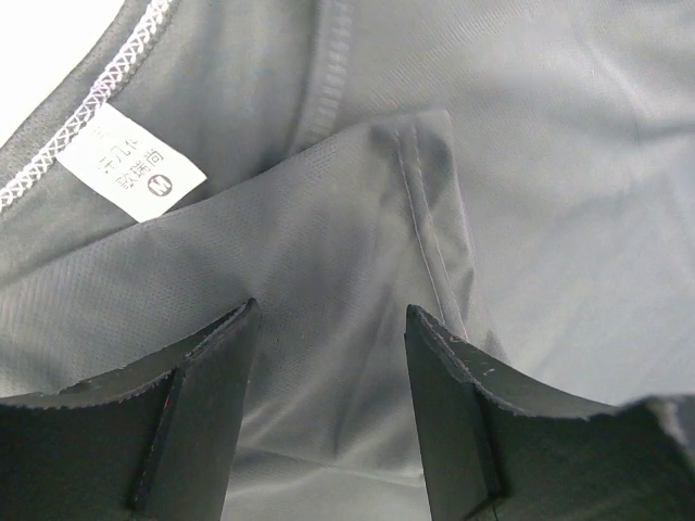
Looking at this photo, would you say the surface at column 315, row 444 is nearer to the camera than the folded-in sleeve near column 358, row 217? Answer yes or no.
no
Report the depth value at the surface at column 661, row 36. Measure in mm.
176 millimetres
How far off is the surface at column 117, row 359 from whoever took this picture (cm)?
13.7 centimetres
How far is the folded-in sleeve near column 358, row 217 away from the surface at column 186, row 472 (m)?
0.096 metres
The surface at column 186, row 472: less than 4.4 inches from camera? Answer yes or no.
yes
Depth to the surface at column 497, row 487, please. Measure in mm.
63 millimetres
